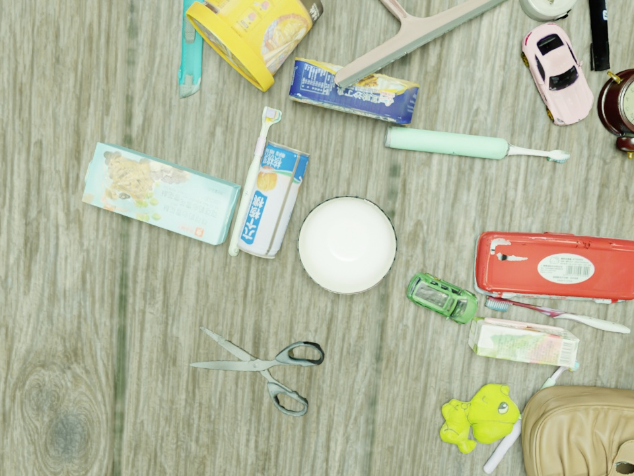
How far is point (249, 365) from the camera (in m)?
0.775
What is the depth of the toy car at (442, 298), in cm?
75.4
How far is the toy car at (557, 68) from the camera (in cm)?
71.6
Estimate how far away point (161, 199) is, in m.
0.708
